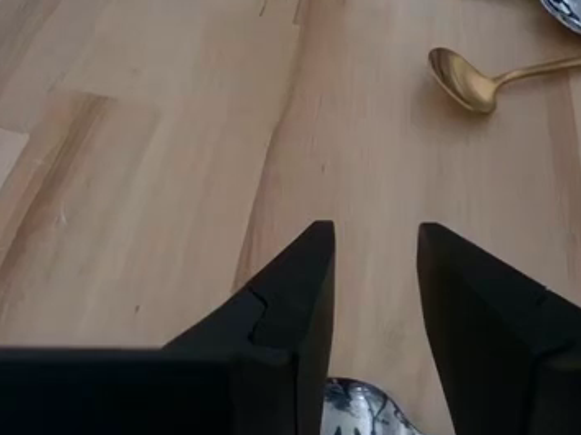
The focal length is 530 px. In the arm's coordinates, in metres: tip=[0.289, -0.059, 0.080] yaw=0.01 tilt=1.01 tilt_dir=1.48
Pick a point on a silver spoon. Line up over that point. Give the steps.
Silver spoon: at (365, 416)
Going straight down, the gripper lands at: (323, 369)
Gap right in the picture ≈ 0.013 m
Gap up in the picture ≈ -0.015 m
Picture right, in the arm's axes = (cos(yaw), sin(yaw)) = (cos(0.01), sin(0.01)) = (1.000, 0.010)
Picture up, in the arm's axes = (-sin(yaw), cos(yaw)) = (-0.010, 1.000)
Move = gap right × picture right + gap up × picture up = 0.013 × (1.000, 0.010) + (-0.015) × (-0.010, 1.000) = (0.013, -0.015) m
Target = tip + move = (0.289, -0.059) + (0.013, -0.015) = (0.302, -0.074) m
Length of the move = √(0.013² + (-0.015)²) = 0.01985 m
Lined up before the move (within 0.02 m)? 0.01985 < 0.02, so yes
